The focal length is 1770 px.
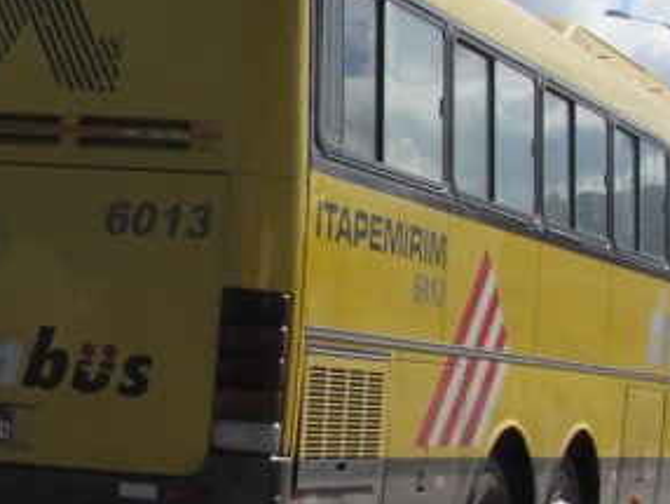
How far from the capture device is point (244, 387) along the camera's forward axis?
22.9ft

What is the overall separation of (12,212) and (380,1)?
1.97 meters

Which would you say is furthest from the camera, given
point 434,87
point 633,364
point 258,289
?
point 633,364

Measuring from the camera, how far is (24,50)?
24.5 ft

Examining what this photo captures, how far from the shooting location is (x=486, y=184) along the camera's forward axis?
30.0ft

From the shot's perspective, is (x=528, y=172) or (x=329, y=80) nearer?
(x=329, y=80)

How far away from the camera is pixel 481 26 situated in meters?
9.30

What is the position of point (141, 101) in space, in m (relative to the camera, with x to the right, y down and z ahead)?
(-0.80, -0.62, 7.28)

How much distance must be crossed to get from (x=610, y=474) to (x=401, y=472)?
3511mm

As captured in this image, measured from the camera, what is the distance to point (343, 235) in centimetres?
749

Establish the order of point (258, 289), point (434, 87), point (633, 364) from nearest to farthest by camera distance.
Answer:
point (258, 289)
point (434, 87)
point (633, 364)

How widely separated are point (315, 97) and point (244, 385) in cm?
125

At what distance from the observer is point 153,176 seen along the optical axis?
721 cm

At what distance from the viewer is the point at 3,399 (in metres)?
7.25

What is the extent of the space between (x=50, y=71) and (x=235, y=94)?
32.8 inches

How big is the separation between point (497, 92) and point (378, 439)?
2.38 metres

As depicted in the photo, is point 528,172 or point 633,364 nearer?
point 528,172

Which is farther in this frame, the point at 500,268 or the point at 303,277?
the point at 500,268

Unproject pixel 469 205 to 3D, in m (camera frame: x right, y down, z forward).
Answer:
(0.67, -0.24, 8.92)

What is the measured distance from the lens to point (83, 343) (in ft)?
23.6

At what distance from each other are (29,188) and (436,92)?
2238 mm

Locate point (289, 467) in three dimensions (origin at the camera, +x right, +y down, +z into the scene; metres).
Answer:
(-0.18, 0.85, 7.04)

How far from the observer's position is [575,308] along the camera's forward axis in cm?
1053
